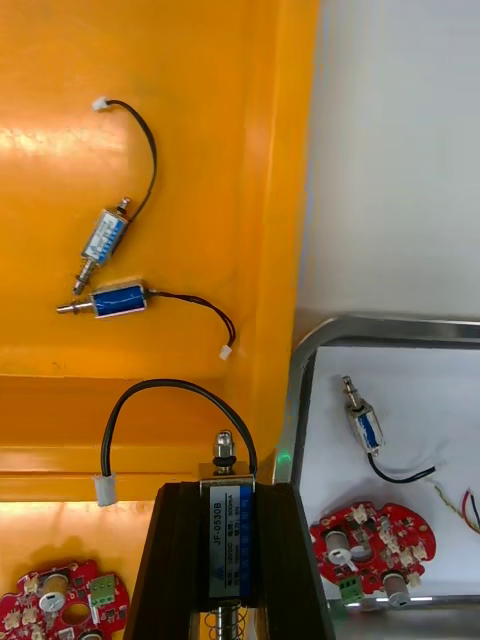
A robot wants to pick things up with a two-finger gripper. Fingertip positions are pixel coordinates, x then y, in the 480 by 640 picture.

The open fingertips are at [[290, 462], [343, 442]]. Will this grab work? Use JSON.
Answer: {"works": false, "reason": "misses"}

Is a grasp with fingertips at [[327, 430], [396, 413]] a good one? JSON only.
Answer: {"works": true}

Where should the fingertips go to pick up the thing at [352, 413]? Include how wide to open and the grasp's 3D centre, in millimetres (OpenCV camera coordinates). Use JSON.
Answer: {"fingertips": [[333, 427], [386, 405]], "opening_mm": 38, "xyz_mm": [86, 71, 262]}

